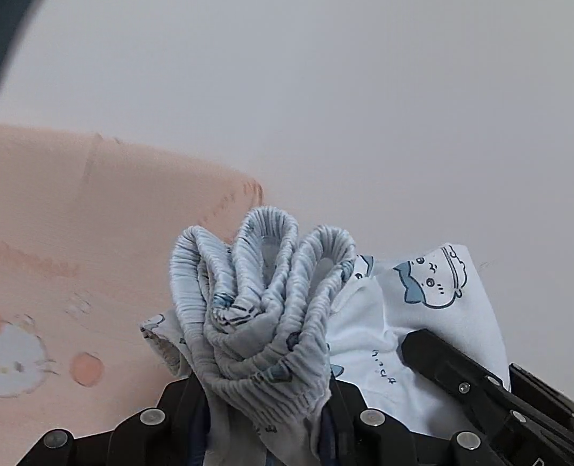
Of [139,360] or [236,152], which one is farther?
[236,152]

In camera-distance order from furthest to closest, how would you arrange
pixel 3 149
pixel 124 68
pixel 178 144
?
pixel 178 144 > pixel 124 68 > pixel 3 149

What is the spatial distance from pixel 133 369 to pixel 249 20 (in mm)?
795

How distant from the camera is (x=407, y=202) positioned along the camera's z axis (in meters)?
0.58

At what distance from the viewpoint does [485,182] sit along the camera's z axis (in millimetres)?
478

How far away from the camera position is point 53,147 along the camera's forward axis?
1.493 ft

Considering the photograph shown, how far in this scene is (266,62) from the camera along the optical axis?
0.71m

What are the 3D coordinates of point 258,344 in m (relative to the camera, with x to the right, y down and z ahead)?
(-0.007, 0.030, 0.084)

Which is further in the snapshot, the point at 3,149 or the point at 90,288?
the point at 90,288

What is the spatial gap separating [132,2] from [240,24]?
9.61 inches

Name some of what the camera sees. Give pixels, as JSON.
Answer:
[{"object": "ribbed elastic waistband", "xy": [265, 299]}]

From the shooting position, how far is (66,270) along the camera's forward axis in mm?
504

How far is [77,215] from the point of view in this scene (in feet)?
1.67

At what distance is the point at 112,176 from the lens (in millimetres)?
543

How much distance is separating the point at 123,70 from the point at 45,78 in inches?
6.21

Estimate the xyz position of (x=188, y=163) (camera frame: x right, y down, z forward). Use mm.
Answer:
(-208, -152, 671)

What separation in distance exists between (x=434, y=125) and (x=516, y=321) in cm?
36.5

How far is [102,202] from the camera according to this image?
53.9cm
